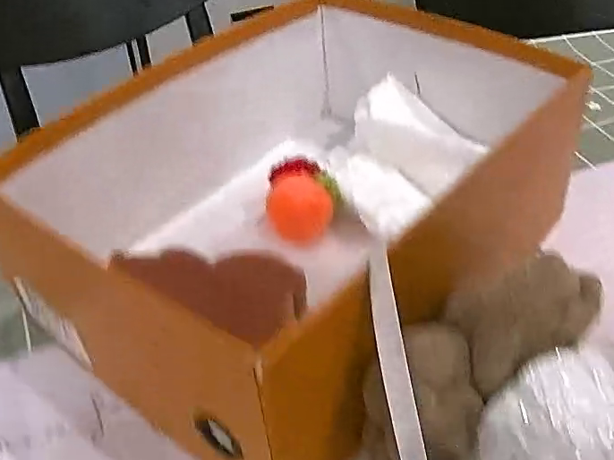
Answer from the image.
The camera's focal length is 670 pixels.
Assuming the lens faces north, is the white strip east or west of the orange knitted fruit at (300, 206)?
Answer:
east
Which direction, left or right, must x grow across the image so that the brown sponge gets a smaller x than the white strip?
Answer:
right
Would lifting the brown plush straight up in the picture leave it on the left side of the image?
Answer:
no
Which half of the photo, left or right, would you crop off to keep the brown plush?
Answer:
left
In a depth map where nearer surfaces are rendered brighter, which of the orange knitted fruit at (300, 206) or the brown plush would appear darker?
Answer:
the orange knitted fruit
Sliding the camera sideways to centre the white cloth at (415, 141), which way should it move, left or right?
Answer:
right
